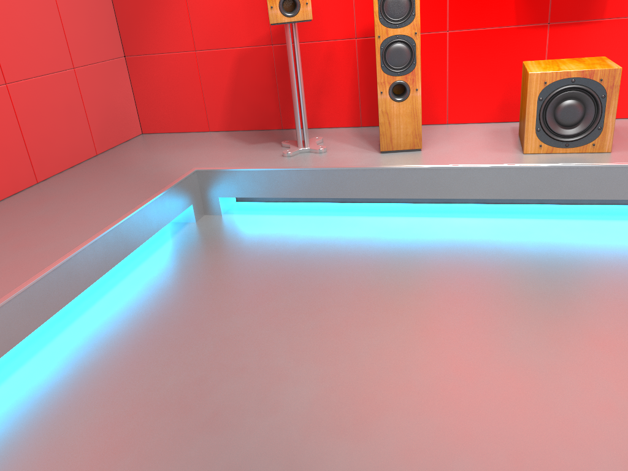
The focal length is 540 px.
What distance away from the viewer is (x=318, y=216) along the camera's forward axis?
269 centimetres

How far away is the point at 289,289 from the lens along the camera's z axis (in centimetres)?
205

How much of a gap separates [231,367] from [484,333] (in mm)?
783

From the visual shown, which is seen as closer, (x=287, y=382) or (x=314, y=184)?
(x=287, y=382)

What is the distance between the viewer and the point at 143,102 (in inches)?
140

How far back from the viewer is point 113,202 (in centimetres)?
240

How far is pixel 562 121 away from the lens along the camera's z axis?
2370mm

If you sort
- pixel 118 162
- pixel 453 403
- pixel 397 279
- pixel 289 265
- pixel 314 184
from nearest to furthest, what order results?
pixel 453 403, pixel 397 279, pixel 289 265, pixel 314 184, pixel 118 162

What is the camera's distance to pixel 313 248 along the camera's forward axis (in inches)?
92.8

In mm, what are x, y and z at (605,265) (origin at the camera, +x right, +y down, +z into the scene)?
(1066, 109, 1992)

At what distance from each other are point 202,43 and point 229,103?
1.27 feet

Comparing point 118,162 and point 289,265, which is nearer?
point 289,265

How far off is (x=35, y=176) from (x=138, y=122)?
3.24 ft

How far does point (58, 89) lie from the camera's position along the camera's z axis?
2.92 m

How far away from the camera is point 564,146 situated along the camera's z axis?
2.41 metres

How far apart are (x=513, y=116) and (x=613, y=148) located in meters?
0.68

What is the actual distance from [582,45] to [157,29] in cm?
241

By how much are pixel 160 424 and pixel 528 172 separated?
1.77 m

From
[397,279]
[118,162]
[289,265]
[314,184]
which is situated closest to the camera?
[397,279]

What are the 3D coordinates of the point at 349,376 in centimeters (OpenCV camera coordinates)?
(10, 40, 156)

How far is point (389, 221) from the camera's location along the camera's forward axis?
255 centimetres

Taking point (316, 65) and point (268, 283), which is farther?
point (316, 65)

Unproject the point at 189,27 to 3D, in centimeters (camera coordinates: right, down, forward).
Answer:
(-75, -125, 327)
